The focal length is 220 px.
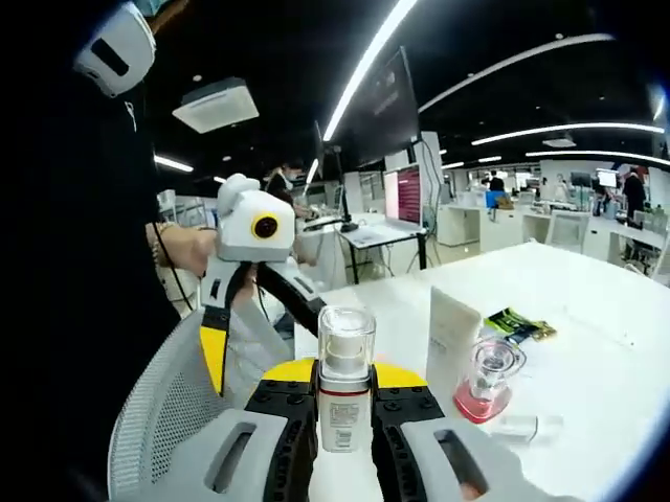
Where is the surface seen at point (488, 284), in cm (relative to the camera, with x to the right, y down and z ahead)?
(40.6, 7.0, 54.9)

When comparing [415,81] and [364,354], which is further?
[415,81]

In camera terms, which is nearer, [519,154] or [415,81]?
[415,81]

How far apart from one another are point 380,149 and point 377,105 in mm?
194

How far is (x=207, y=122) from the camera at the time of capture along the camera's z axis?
210.5 centimetres

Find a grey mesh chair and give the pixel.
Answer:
(169, 417)

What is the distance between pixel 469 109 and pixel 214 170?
19.541ft

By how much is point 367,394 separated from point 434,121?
5127 mm

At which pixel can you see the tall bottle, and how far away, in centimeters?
(345, 413), 9.3 centimeters

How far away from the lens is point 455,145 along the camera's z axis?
15.018ft

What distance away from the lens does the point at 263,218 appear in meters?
0.184

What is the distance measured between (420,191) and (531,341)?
593mm

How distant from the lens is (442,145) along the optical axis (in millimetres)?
4670

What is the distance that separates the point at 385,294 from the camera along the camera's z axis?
0.617 metres

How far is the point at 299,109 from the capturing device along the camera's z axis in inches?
117.62

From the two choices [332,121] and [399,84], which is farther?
[332,121]

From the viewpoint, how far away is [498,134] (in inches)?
139.27

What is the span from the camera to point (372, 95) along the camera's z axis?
0.738m

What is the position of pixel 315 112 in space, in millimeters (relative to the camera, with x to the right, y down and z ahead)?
(-576, -2589, 3188)

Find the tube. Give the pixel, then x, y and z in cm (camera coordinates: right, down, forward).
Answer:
(451, 335), at (8.0, 5.8, 15.1)
